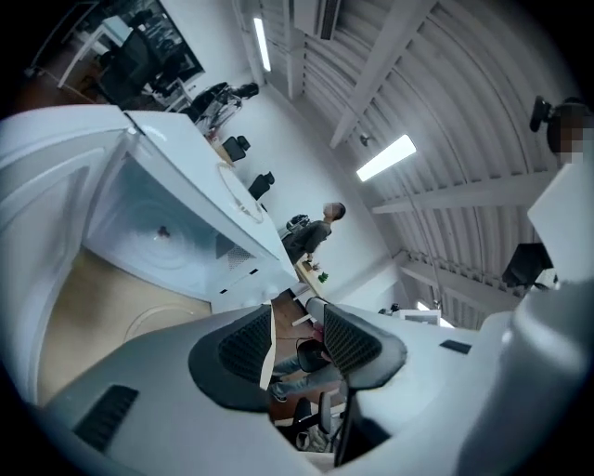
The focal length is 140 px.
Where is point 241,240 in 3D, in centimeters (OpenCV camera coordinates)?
(-10.1, 0.4, 23.9)

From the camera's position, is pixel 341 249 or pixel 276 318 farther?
pixel 341 249

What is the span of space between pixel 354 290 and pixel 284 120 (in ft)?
14.325

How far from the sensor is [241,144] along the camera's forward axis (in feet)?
7.969

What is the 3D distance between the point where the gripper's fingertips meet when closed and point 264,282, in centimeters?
22.6

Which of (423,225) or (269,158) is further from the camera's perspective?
(269,158)

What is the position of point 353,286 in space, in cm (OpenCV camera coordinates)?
(132.4, 118.3, 318.2)

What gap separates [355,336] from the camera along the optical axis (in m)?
0.063

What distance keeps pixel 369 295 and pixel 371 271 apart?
59.5 centimetres

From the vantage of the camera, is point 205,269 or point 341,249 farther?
point 341,249

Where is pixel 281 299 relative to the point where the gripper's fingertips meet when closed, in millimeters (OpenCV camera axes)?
(-340, 1162, 2511)

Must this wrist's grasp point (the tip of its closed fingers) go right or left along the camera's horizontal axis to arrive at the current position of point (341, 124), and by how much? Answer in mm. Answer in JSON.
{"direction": "right", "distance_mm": 739}

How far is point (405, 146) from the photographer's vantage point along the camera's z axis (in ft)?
3.421

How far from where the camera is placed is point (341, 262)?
3.175 m

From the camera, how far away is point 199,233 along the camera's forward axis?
40.4 cm

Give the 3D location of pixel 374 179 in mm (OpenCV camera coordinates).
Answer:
(1661, -1277, 2729)

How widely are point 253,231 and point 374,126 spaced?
271.9 cm

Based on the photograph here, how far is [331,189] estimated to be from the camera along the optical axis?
295.9cm

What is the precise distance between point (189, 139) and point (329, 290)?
3.516 meters

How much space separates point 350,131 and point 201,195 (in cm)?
313.4

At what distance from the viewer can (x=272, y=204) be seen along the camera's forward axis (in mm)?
2984

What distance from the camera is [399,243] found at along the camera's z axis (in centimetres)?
312.3

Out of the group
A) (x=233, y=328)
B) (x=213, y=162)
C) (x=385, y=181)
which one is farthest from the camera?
(x=385, y=181)

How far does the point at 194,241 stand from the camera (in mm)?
372

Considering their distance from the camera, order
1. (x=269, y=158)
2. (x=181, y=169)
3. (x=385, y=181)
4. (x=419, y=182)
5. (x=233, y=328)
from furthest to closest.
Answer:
(x=269, y=158), (x=385, y=181), (x=419, y=182), (x=181, y=169), (x=233, y=328)

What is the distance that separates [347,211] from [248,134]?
293.8 cm

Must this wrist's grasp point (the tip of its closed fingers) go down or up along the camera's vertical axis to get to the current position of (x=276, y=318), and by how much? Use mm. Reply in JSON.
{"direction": "down", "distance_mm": 1195}
